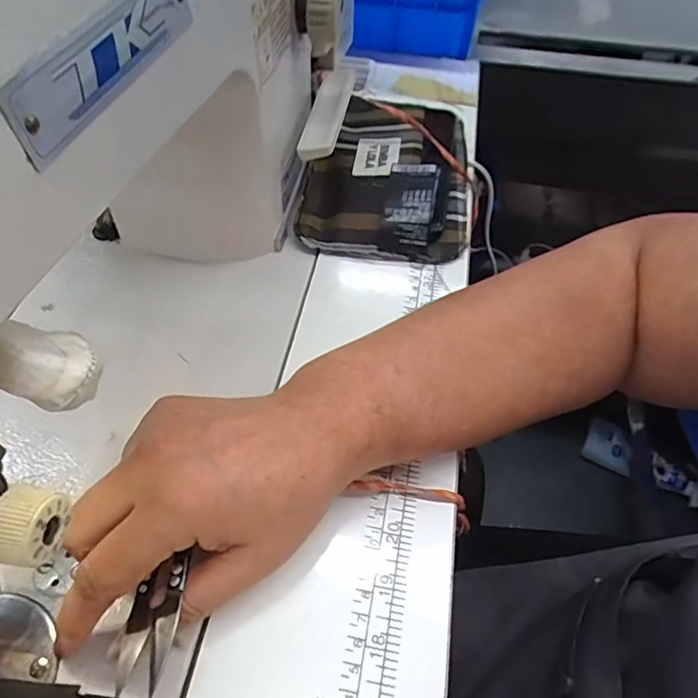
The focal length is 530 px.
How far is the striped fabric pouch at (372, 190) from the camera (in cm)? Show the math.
Edges: (295, 218), (471, 218)
Actual span ≈ 14.3 cm
Span in pixels = 471 - 295 = 176 px
Distance = focal length × actual span / span in pixels = 530 × 14.3 / 176 = 43.1 cm
